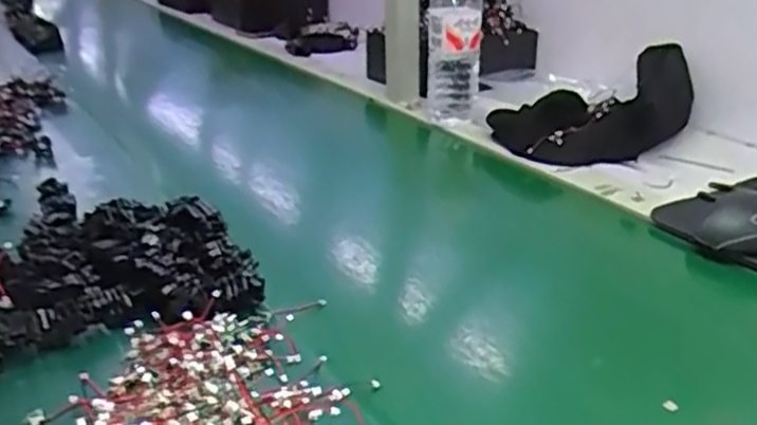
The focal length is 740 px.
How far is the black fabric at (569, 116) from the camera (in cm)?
99.5
